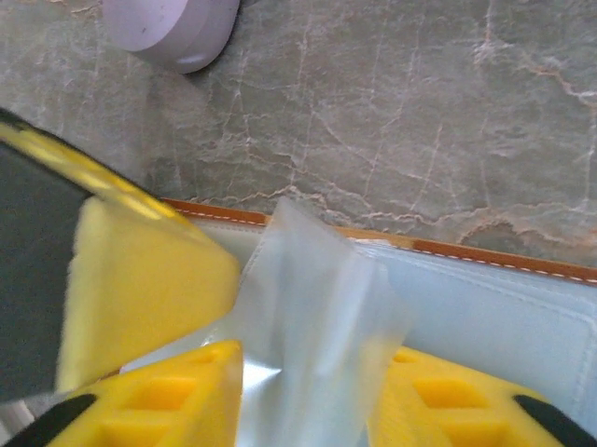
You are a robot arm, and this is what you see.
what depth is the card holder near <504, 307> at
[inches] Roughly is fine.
About 3 inches.
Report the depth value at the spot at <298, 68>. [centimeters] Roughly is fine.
About 11 centimeters.
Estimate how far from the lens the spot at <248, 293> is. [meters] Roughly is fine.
About 0.10 meters.
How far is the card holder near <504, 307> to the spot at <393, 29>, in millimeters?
About 76 millimeters.
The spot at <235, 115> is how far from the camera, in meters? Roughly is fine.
About 0.12 meters.
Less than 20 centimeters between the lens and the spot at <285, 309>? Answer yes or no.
Yes.
